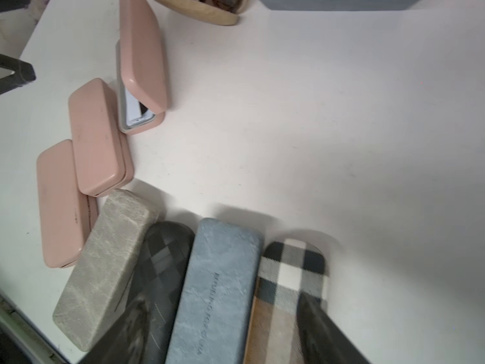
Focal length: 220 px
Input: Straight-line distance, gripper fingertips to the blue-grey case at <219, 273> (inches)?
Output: roughly 4.6 inches
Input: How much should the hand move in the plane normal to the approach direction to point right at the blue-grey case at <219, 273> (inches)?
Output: 0.1 inches to the right / 3.1 inches down
